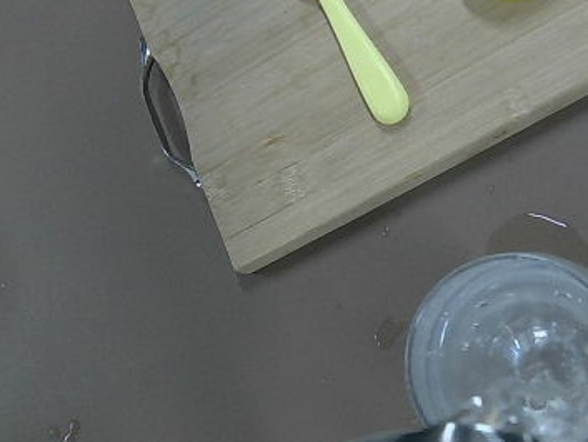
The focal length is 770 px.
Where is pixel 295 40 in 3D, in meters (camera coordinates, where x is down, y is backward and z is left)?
(-0.106, -0.470, -0.002)

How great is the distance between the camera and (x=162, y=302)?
0.49 metres

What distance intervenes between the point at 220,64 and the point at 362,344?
19.2 cm

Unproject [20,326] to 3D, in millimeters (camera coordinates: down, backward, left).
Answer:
(71, -535, 181)

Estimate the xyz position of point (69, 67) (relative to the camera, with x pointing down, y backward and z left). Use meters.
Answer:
(-0.104, -0.561, 0.153)

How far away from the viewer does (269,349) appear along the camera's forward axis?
45.7 centimetres

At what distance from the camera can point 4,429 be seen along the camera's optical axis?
1.722ft

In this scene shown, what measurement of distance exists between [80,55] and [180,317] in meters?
0.20

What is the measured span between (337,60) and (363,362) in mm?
174

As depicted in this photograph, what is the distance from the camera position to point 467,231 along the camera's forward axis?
0.42 m

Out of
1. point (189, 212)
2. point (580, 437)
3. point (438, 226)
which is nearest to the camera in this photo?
point (580, 437)

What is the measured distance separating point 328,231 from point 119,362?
163 millimetres

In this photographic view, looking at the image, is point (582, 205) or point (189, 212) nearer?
point (582, 205)

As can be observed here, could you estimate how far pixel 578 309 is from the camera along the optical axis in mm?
235

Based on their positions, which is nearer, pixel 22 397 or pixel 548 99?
pixel 548 99

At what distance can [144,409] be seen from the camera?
0.48m

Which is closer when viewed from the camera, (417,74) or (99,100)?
(417,74)

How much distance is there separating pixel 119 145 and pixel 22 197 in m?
0.08

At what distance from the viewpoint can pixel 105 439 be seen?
1.612 ft

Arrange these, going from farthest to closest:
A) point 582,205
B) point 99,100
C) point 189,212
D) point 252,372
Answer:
point 99,100 > point 189,212 > point 252,372 > point 582,205

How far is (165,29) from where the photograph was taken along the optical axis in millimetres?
511

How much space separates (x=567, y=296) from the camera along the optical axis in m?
0.23

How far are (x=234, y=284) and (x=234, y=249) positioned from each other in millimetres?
26
